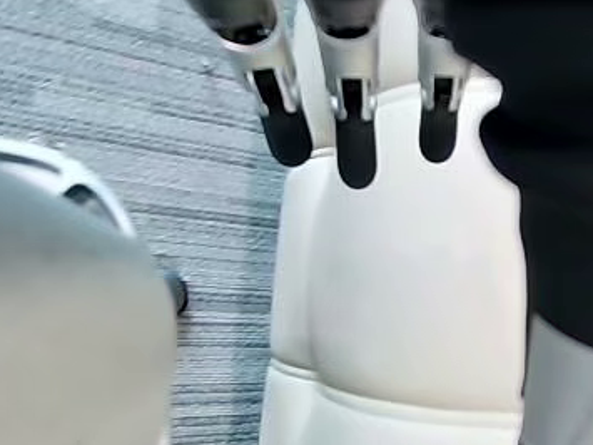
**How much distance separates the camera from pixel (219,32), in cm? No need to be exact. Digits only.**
13

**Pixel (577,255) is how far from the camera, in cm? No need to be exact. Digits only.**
6

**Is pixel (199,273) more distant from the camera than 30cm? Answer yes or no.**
Yes.

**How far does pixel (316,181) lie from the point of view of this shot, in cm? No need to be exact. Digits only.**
48

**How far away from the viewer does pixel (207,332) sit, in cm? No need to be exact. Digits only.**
63

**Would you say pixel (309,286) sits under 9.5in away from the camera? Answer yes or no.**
No.

